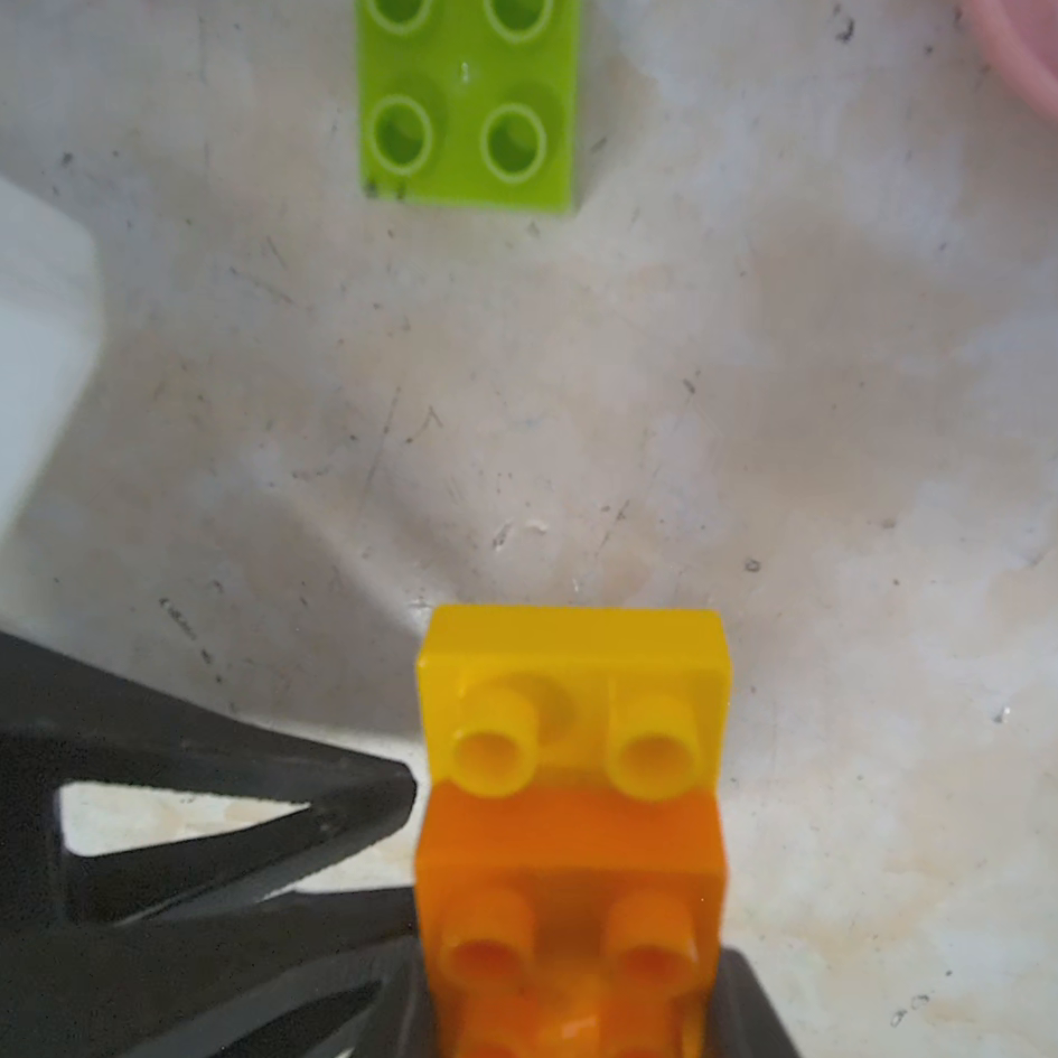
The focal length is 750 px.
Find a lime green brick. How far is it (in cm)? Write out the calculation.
Pixel: (468, 7)
Opposite edges: (359, 65), (577, 75)
Apparent size = √((577 - 359)² + (75 - 65)²) = 218 px
Real size ≈ 3.1 cm
Depth = focal length · real size / apparent size = 750 · 3.1 / 218 = 10.7 cm
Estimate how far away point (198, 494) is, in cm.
15.5
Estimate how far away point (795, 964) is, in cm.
18.2
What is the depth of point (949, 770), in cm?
16.1
